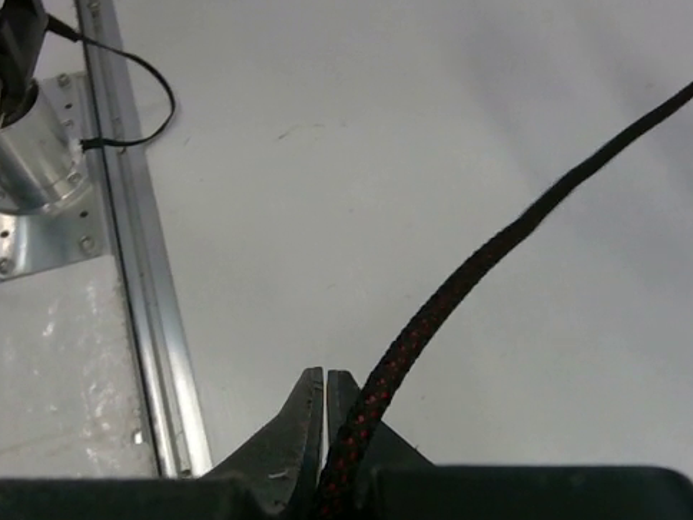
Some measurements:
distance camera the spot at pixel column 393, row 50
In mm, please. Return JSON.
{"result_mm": 540}

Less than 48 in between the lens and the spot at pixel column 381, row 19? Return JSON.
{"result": true}

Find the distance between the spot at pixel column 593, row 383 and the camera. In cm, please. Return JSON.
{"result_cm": 38.2}

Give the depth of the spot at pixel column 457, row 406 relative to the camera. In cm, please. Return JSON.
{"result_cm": 37.1}

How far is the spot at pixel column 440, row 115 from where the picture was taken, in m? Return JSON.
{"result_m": 0.500}

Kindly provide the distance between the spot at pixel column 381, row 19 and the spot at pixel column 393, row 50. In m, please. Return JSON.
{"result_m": 0.045}

